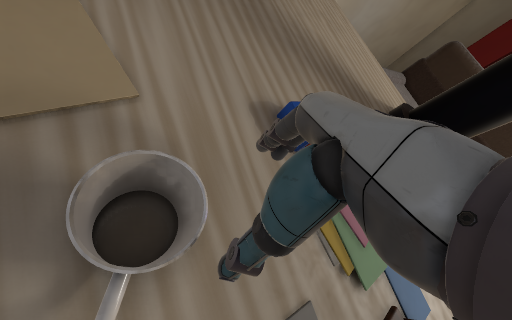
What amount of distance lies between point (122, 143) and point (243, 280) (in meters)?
0.23

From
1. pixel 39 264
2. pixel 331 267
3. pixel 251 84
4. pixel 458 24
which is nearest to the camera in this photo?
pixel 39 264

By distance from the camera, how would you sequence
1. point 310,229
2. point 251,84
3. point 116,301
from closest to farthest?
point 310,229 → point 116,301 → point 251,84

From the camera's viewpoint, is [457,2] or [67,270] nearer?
[67,270]

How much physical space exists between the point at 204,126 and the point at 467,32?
500.3 centimetres

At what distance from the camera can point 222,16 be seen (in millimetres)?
491

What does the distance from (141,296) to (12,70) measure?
0.28 m

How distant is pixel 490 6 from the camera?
3.06 meters

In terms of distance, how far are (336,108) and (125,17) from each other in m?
0.41

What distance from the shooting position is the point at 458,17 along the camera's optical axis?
332.7 centimetres

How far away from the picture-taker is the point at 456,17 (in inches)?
131.66

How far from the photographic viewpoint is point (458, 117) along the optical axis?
2.103 feet

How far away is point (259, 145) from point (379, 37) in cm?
389.0

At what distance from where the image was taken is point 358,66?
0.88 metres

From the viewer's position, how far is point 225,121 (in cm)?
35.0

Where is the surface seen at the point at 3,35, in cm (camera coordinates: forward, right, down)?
(22.9, -28.5, -14.1)

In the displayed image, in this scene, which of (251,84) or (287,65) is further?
(287,65)

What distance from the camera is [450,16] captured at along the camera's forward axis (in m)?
3.37

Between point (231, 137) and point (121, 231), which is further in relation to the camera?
point (231, 137)

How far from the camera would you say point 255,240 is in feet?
0.41

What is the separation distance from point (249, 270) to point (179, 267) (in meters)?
0.12

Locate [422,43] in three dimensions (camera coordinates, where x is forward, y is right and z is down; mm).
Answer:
(3719, 3053, -2136)

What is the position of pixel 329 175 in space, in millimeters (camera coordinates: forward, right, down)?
(91, 33, 7)
